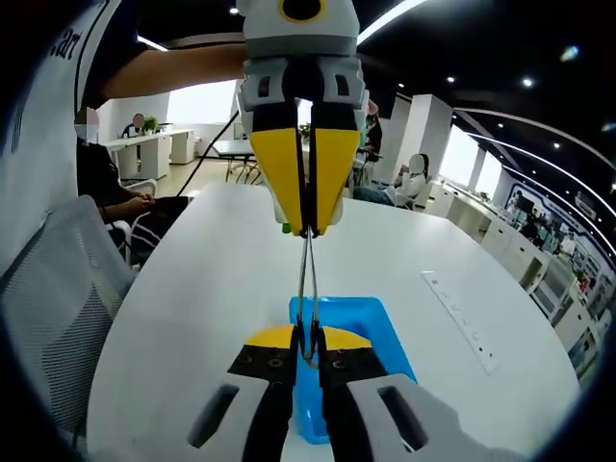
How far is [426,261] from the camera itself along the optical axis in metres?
0.477

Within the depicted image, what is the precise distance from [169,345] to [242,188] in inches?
22.32

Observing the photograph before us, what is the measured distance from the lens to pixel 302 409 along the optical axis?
143mm

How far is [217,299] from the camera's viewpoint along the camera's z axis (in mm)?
257

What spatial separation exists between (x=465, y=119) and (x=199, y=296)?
5.512 meters

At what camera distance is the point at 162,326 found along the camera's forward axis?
189mm

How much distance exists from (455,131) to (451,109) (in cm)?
96.9

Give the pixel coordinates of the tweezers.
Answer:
[302, 279]

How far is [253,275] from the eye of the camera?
0.318m

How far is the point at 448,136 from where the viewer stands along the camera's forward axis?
318.1 centimetres

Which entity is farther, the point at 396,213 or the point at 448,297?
the point at 396,213

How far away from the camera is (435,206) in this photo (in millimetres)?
2756

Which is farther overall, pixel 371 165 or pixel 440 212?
pixel 440 212

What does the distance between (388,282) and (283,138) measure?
0.362 meters

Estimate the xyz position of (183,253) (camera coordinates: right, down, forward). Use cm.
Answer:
(-22.9, 3.3, 31.7)

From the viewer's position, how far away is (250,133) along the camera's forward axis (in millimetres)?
82

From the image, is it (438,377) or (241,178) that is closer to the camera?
(438,377)

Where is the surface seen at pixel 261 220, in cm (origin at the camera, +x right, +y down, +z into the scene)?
(-11.7, -3.4, 48.0)

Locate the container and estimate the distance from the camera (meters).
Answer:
(366, 326), 0.255 meters
